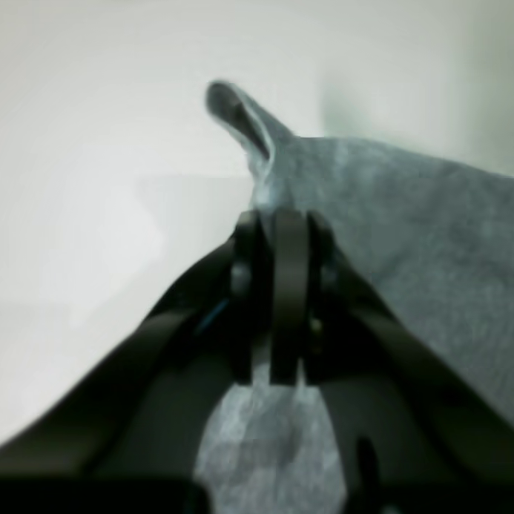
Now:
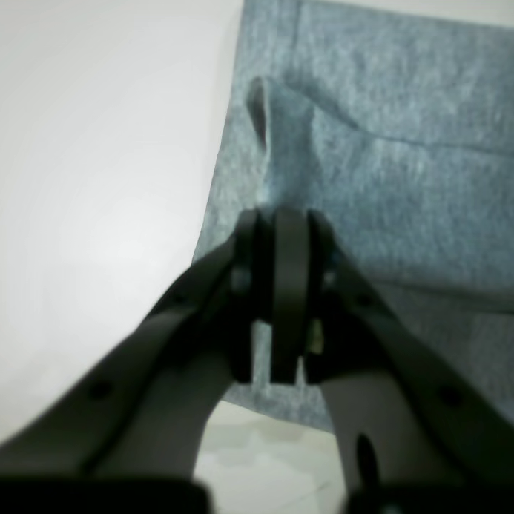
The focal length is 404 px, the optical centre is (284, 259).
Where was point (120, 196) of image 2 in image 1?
out of view
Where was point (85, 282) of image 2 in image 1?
out of view
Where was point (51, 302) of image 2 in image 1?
out of view
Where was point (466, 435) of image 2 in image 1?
on the gripper
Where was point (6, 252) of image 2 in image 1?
out of view
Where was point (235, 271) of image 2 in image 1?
on the gripper
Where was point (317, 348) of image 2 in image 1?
on the gripper
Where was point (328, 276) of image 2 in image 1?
on the gripper
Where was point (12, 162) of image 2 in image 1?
out of view
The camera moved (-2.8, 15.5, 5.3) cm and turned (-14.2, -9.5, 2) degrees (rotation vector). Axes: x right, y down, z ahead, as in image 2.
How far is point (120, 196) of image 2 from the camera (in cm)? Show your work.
Match in image 1: out of view, so can't triangulate
Depth ≈ 17.8 cm
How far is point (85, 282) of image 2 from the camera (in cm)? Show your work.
Match in image 1: out of view, so can't triangulate
Depth ≈ 18.5 cm
